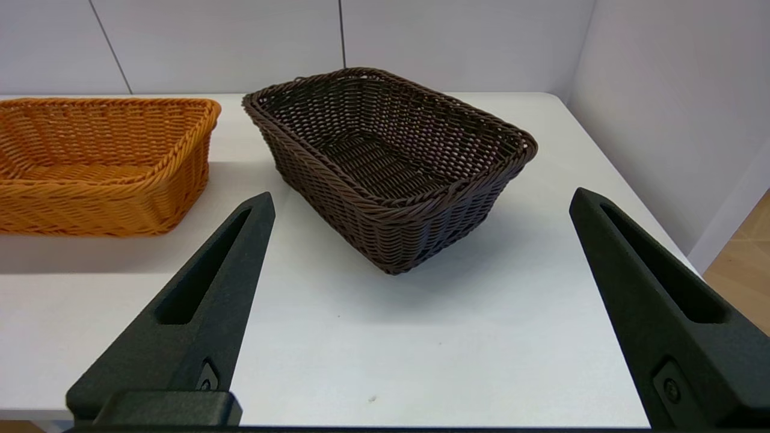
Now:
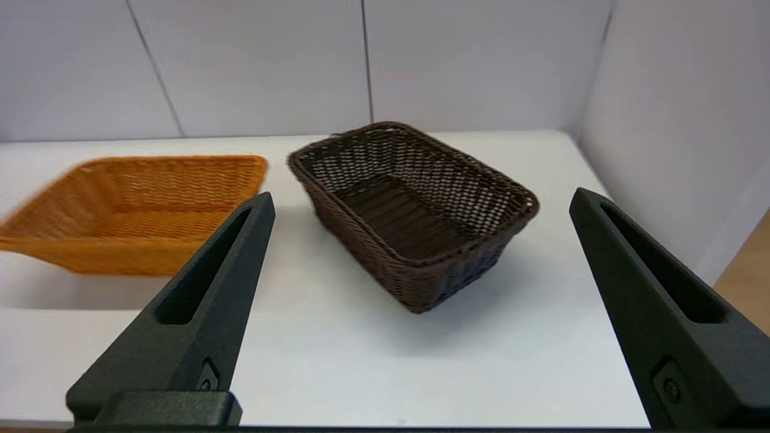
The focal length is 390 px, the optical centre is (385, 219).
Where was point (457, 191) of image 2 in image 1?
[440, 141]
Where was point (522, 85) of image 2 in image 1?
[510, 40]
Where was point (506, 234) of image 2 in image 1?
[499, 176]
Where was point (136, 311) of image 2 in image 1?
[47, 275]
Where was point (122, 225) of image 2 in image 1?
[43, 180]
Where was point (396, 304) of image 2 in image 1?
[369, 263]
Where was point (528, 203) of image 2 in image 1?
[523, 145]
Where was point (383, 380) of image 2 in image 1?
[351, 350]
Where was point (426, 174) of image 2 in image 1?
[404, 125]
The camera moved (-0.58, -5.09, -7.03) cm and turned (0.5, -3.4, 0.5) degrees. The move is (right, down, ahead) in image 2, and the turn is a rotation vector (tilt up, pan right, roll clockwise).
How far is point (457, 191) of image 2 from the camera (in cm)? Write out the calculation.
Same point in image 1: (440, 141)
Lens distortion: small
Without the rotation = (440, 141) rotated by (-0.5, 3.4, -0.5) degrees = (463, 143)
Parallax in y = 143 − 191 = -48 px
Pixels from centre = 143 − 219 = -76 px
Depth = (focal length × move down − pixels from centre × move ahead) ÷ parallax = (390 × (-5.09) − (-76) × (-7.03)) ÷ (-48) = (-1985.1 − 534.28) ÷ (-48) = -2519.38 ÷ (-48) = 52.5 cm
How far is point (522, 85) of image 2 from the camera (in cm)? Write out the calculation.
Same point in image 1: (510, 40)
Lens distortion: small
Without the rotation = (510, 40) rotated by (-0.5, 3.4, -0.5) degrees = (534, 39)
Parallax in y = 39 − 85 = -46 px
Pixels from centre = 39 − 219 = -180 px
Depth = (focal length × move down − pixels from centre × move ahead) ÷ parallax = (390 × (-5.09) − (-180) × (-7.03)) ÷ (-46) = (-1985.1 − 1265.4) ÷ (-46) = -3250.5 ÷ (-46) = 70.7 cm
